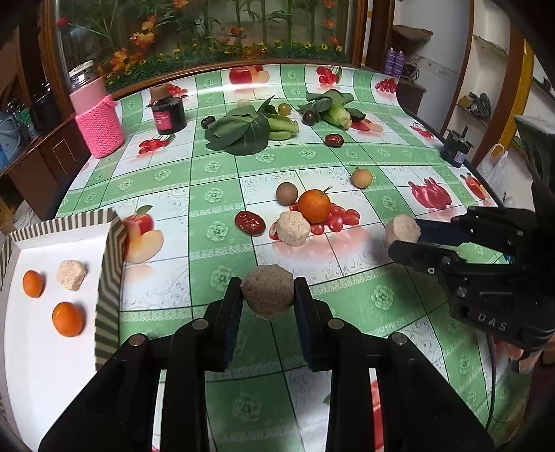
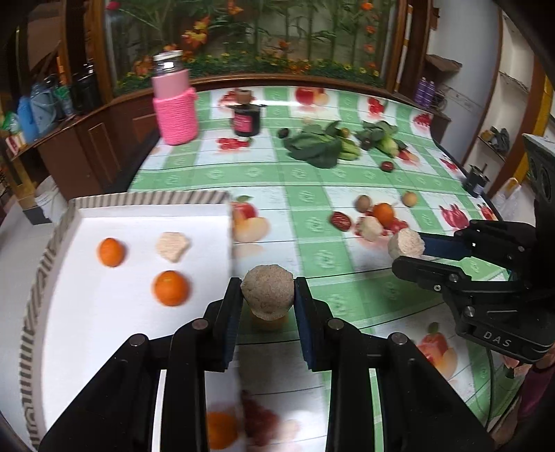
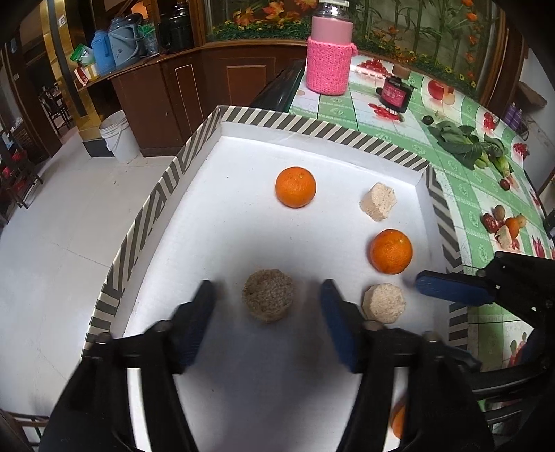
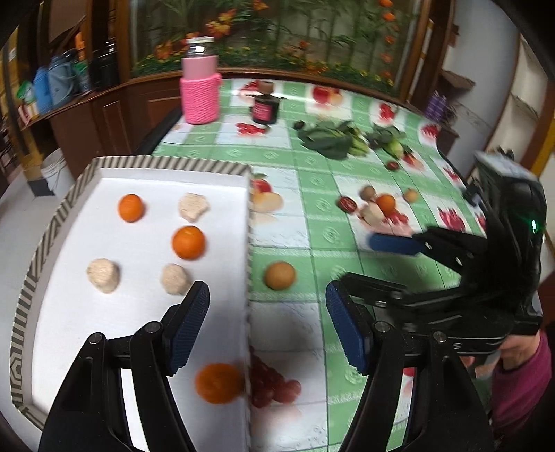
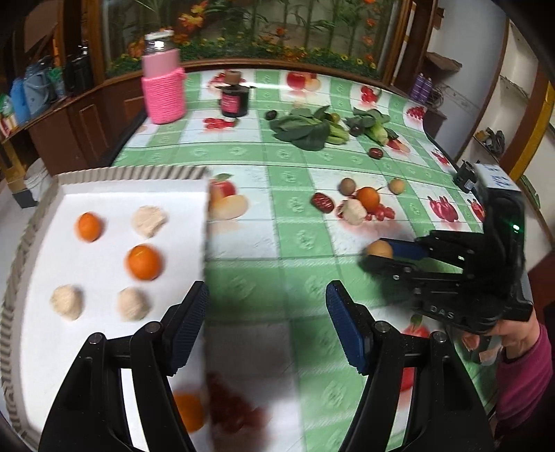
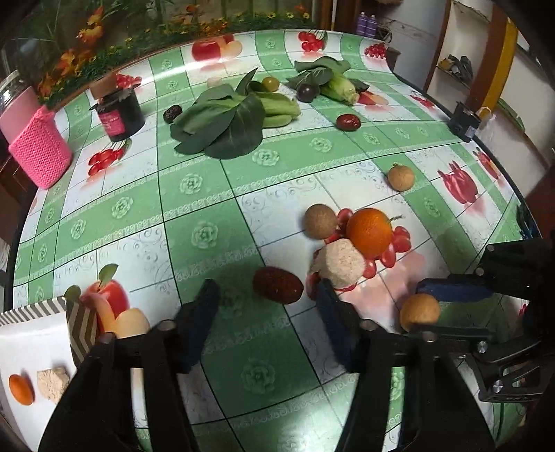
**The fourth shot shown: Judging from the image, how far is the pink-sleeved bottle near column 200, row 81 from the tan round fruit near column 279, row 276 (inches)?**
14.3 inches.

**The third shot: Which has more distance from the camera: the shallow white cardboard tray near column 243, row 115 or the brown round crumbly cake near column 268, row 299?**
The shallow white cardboard tray.

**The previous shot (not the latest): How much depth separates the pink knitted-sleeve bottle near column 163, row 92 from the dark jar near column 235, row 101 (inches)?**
2.1 inches.

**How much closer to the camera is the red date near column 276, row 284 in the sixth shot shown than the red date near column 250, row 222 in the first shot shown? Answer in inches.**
2.9 inches.

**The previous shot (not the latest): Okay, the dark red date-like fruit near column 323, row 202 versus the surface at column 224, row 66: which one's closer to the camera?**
The dark red date-like fruit near column 323, row 202.

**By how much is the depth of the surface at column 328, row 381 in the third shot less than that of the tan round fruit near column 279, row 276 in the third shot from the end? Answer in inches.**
3.1 inches.

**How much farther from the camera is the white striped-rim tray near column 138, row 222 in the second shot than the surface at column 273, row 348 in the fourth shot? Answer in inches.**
2.8 inches.

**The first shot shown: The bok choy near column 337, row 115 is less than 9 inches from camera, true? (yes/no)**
No.

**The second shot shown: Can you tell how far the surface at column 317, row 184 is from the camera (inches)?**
11.8 inches.

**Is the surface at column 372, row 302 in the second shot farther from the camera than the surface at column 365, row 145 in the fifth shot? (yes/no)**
No.

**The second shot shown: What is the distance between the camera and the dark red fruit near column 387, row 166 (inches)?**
13.0 inches.

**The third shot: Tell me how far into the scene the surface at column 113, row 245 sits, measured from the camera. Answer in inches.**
39.8 inches.

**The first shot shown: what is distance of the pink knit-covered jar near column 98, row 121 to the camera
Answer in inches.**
9.6 inches.

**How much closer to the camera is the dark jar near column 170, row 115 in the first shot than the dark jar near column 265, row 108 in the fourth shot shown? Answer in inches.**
3.4 inches.

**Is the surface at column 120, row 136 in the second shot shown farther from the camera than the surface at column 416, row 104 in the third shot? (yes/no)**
Yes.

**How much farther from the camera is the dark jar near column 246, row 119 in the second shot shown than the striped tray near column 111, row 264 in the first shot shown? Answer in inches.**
8.7 inches.

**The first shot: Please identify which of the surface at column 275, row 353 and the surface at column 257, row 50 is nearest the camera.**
The surface at column 275, row 353.

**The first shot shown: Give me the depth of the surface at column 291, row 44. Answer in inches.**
35.4 inches.

